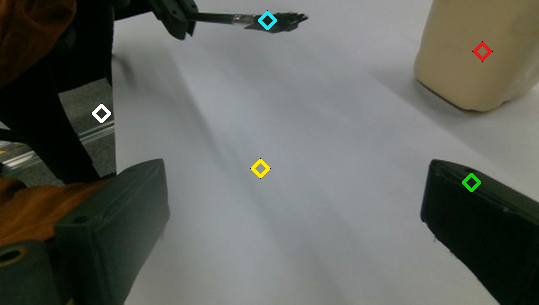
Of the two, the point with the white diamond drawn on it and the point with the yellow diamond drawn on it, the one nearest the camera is the point with the yellow diamond drawn on it.
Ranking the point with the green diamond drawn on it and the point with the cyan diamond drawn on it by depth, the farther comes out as the point with the cyan diamond drawn on it.
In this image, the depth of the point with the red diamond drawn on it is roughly 20 cm.
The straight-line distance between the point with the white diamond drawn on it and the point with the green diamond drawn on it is 166 cm.
